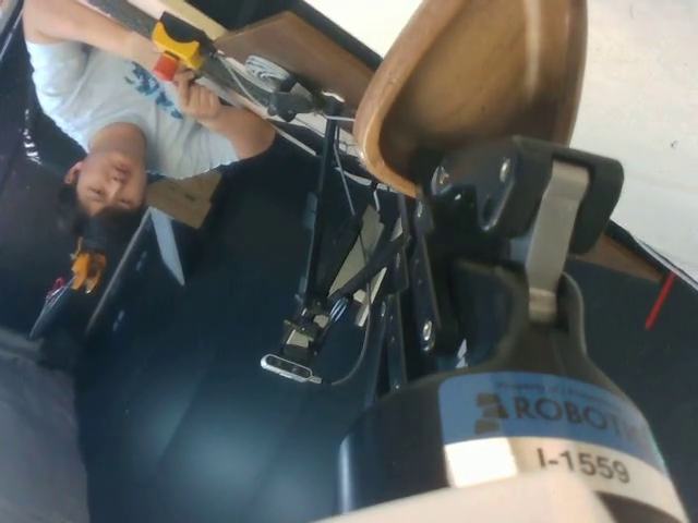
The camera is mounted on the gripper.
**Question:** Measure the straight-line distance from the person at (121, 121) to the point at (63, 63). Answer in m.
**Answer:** around 0.19 m

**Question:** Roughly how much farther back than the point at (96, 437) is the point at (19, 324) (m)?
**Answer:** around 0.71 m

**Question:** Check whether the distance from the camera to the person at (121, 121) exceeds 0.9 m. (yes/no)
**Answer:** yes

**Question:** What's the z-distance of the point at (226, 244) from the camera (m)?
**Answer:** around 3.22 m

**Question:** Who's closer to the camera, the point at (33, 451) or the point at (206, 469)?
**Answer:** the point at (206, 469)

